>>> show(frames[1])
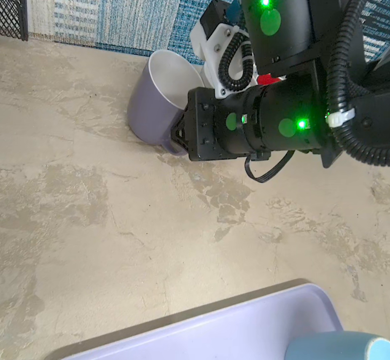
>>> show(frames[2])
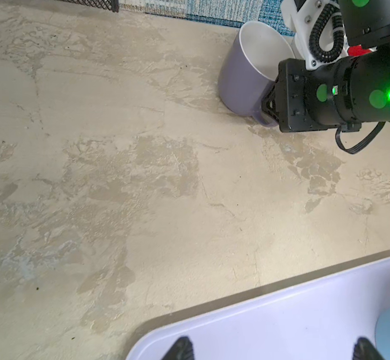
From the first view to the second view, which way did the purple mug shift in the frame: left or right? right
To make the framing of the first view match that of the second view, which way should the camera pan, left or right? left
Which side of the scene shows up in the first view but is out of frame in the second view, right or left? right
